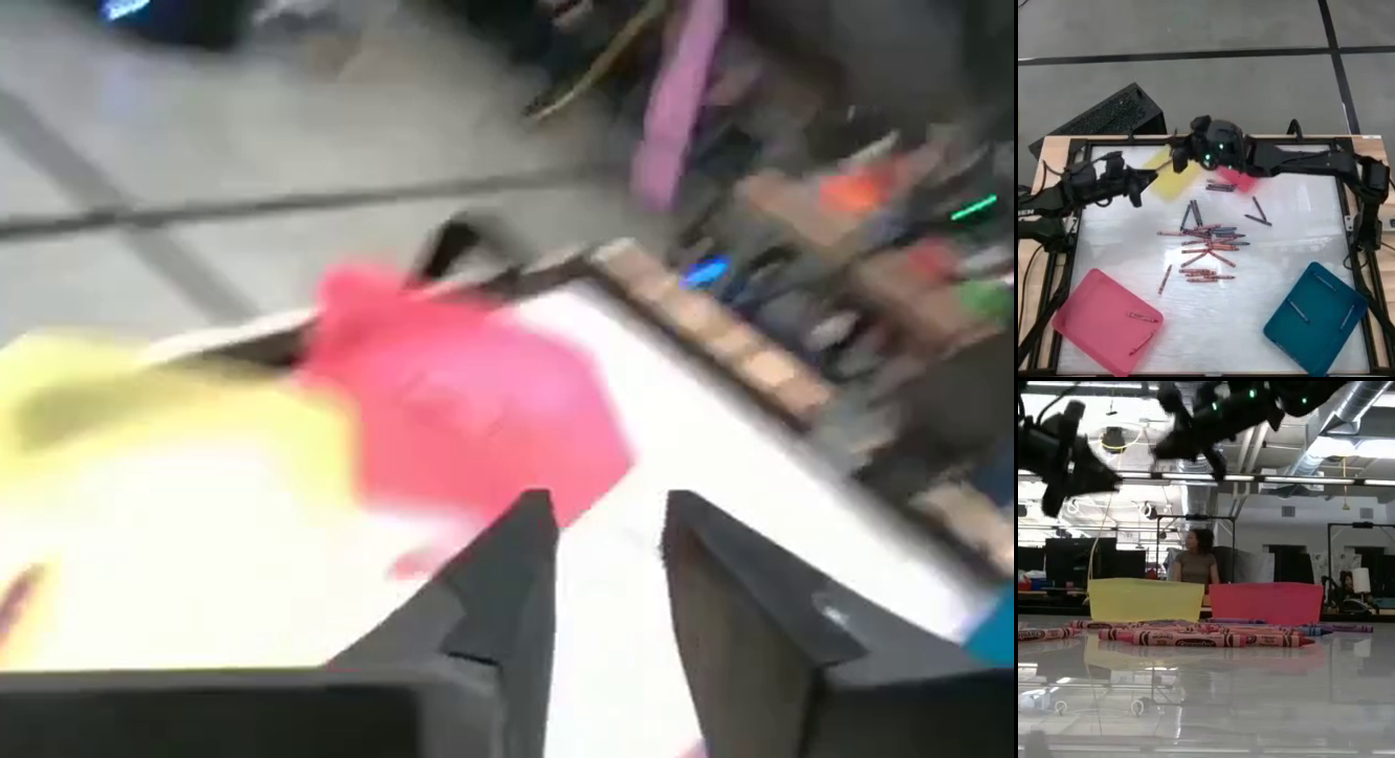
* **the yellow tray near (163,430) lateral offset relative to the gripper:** Left: 0.181 meters
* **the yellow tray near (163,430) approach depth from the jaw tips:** 0.198 meters
